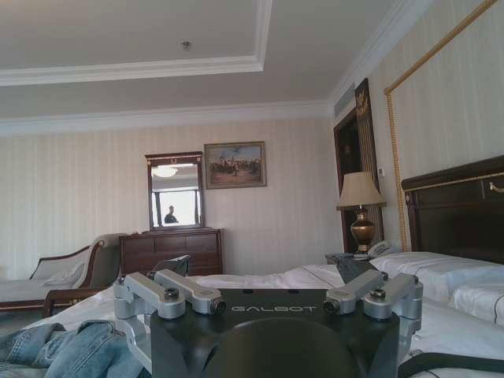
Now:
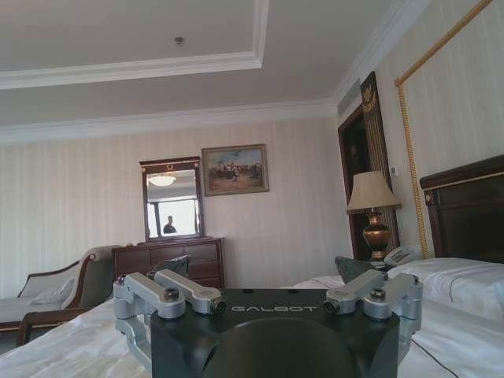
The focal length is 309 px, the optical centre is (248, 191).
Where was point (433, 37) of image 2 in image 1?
[417, 53]
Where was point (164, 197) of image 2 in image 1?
[166, 187]
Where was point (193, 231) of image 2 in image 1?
[193, 222]
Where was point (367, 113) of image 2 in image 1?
[359, 116]
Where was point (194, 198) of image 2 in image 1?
[195, 189]
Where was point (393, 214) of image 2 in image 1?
[379, 211]
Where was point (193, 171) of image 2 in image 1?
[195, 165]
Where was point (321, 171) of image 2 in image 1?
[317, 168]
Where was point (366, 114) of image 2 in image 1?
[359, 117]
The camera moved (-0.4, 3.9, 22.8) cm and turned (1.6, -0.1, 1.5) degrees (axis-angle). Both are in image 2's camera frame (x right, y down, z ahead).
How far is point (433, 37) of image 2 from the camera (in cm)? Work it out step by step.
Match in image 1: (417, 53)
Lens distortion: small
Without the rotation = (417, 53) rotated by (-1.6, 0.1, -1.5) degrees = (412, 59)
Shift in y = 59 − 37 = 22 px
Pixels from centre = 59 − 191 = -132 px
Depth = (focal length × move down − pixels from centre × move ahead) / shift = (309 × 3.9 − (-132) × 22.8) / 22 = (1205.1 − (-3009.6)) / 22 = 4214.7 / 22 = 191.6 cm
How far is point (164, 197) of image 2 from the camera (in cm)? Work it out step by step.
Match in image 1: (166, 187)
Lens distortion: small
Without the rotation = (166, 187) rotated by (-1.6, 0.1, -1.5) degrees = (167, 198)
Shift in x = 167 − 164 = 3 px, too small to triangulate
Depth by eye ≈ 368.7 cm
